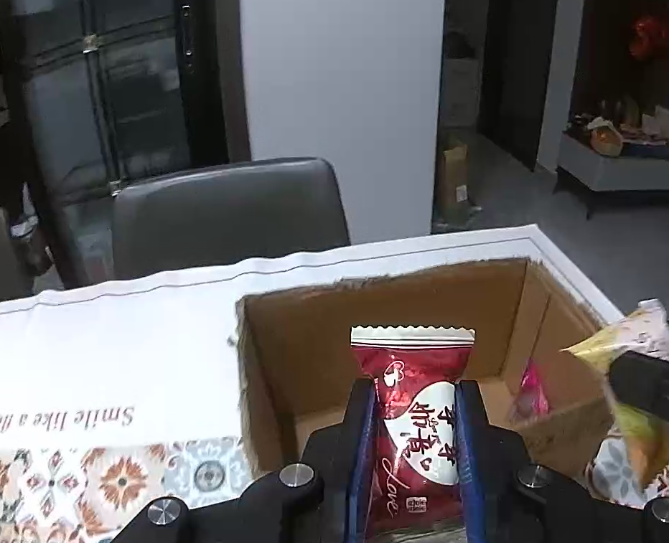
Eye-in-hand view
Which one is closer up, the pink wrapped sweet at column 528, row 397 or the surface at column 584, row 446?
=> the surface at column 584, row 446
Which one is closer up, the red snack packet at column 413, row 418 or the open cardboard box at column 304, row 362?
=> the red snack packet
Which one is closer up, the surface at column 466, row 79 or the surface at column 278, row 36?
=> the surface at column 278, row 36
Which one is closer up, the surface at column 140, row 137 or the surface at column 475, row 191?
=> the surface at column 140, row 137
